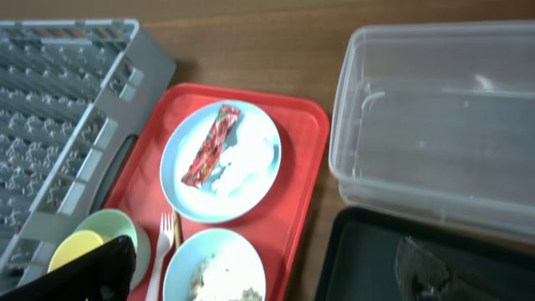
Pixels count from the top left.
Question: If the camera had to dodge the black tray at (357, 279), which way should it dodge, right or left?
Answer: left

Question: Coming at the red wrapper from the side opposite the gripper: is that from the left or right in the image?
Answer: left

